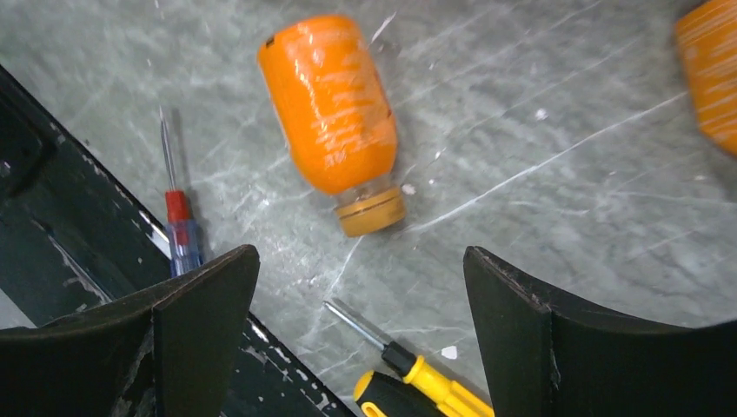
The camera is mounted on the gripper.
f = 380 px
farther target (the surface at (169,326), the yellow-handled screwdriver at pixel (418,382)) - The yellow-handled screwdriver at pixel (418,382)
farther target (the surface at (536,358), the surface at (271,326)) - The surface at (271,326)
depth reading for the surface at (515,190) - 23.5 cm
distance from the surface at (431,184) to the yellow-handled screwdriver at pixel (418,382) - 12.1 cm
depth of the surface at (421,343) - 24.0 cm
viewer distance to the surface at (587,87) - 23.2 cm
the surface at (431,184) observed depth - 24.3 cm
